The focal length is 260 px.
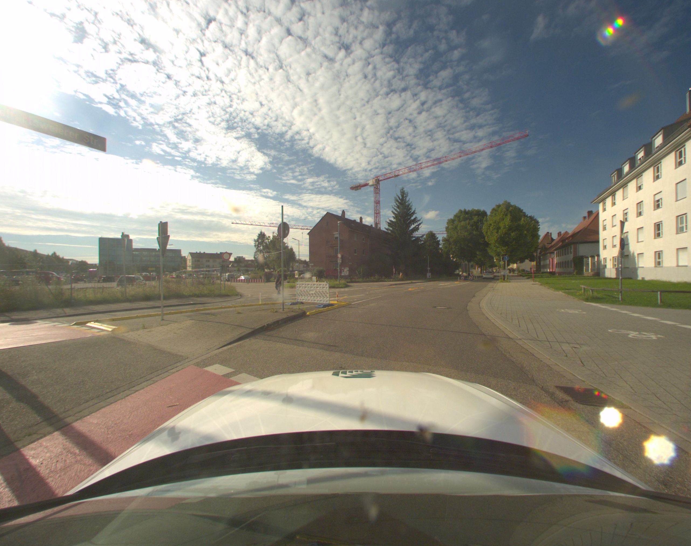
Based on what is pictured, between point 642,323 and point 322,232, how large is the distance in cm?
4684

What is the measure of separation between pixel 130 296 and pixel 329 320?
12608mm

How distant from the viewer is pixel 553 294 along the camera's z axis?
52.6 feet

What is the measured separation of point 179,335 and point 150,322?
3.04 metres

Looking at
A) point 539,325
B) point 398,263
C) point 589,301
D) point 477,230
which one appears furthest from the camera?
point 477,230

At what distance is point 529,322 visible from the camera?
762 centimetres

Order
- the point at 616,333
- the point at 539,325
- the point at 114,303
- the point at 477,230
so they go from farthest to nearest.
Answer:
the point at 477,230, the point at 114,303, the point at 539,325, the point at 616,333

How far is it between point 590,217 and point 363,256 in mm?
53794

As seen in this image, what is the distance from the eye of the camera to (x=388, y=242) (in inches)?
2145

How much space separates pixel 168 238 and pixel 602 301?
18221 millimetres

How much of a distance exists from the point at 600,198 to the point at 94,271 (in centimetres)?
9360

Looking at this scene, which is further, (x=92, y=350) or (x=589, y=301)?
(x=589, y=301)

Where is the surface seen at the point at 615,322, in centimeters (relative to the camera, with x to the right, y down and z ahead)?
(776, 140, 739)

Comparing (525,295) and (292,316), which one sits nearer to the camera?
(292,316)

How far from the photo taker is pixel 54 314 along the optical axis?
10356 millimetres

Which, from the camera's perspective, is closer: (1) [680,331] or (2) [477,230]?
(1) [680,331]

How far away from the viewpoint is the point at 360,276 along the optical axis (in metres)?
46.1

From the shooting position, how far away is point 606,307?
1044 cm

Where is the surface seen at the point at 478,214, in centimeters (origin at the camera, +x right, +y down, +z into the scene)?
(3474, -1498, 6753)

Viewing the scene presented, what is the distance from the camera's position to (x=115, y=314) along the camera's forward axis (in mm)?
10495

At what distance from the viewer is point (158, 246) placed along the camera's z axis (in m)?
8.96

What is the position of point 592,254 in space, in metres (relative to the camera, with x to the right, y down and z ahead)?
(49.80, -3.73, 51.90)

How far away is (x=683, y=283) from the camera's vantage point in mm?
18793
